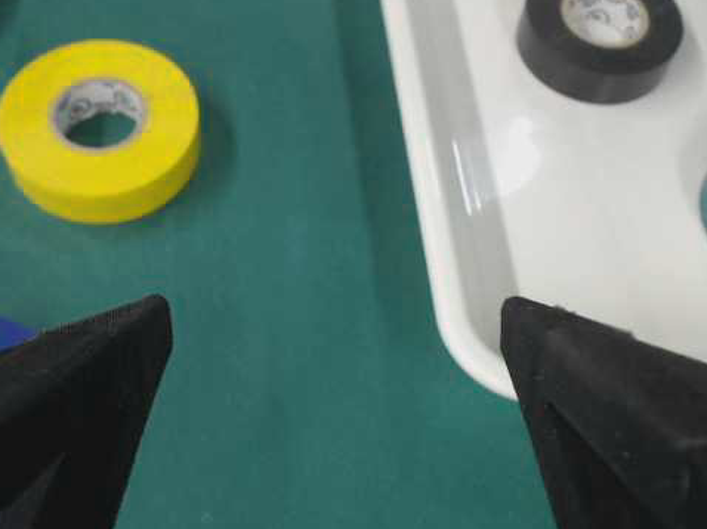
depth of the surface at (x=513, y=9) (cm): 42.8
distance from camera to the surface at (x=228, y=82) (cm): 39.5
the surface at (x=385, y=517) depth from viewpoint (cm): 30.9
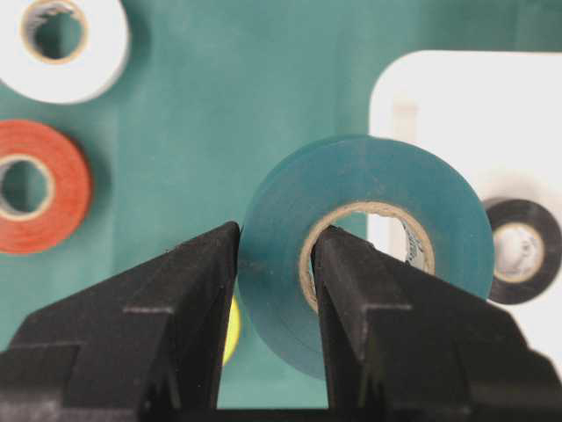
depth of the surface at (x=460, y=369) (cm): 7.8
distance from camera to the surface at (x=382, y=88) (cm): 30.6
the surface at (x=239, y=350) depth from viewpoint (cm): 36.1
